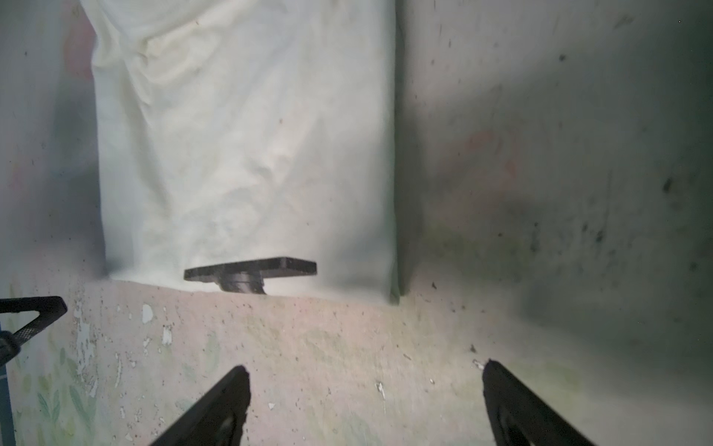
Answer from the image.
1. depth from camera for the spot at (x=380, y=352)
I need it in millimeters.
145 mm
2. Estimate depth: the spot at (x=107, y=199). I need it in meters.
0.246 m
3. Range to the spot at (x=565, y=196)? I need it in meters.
0.107 m
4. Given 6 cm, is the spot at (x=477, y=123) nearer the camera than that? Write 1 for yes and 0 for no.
0
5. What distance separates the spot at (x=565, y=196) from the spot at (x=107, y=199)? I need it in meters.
0.364 m
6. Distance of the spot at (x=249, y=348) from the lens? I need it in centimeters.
18.8 cm
